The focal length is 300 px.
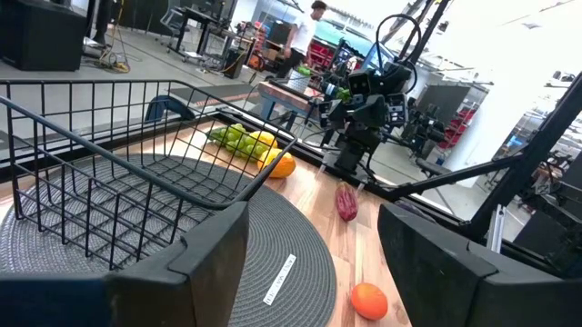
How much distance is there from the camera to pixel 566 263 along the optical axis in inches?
28.05

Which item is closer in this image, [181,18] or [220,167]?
[220,167]

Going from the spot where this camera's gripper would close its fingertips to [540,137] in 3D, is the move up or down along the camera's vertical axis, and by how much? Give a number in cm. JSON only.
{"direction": "up", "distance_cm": 8.2}

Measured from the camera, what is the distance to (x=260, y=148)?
2.025ft

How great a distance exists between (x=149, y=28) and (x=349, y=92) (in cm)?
540.8

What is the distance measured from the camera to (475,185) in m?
4.303

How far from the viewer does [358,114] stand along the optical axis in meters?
0.630

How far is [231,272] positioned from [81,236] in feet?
0.903

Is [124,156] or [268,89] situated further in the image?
[268,89]

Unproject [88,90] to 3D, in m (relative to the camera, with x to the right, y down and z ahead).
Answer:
(-1.810, -0.671, 2.583)

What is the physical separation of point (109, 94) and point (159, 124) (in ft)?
8.557

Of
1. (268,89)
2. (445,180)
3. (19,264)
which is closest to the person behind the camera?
(19,264)

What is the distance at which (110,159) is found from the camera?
198 millimetres

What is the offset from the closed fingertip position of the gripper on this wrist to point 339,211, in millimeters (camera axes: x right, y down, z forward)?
(78, 67, 450)

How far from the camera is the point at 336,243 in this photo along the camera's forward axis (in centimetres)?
46.2

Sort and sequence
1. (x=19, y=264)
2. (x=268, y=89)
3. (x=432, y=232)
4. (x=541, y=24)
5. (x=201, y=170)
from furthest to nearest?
(x=541, y=24) → (x=268, y=89) → (x=201, y=170) → (x=19, y=264) → (x=432, y=232)

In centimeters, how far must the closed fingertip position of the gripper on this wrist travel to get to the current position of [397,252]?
3.0

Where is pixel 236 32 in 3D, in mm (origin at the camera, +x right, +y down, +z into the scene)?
(-917, -2190, 4796)

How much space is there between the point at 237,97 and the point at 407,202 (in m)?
3.631

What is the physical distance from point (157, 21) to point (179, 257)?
5876 millimetres

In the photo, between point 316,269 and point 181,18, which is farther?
point 181,18

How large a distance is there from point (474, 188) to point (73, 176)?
4.747 metres

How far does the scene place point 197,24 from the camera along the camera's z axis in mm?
4595

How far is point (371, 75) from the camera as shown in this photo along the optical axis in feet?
2.103

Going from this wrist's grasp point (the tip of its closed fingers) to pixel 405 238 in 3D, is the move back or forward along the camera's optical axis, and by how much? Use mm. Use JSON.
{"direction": "back", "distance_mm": 22}

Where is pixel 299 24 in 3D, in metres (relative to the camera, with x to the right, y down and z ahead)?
(0.106, -2.262, 4.668)

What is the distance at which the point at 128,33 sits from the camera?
483.8 cm
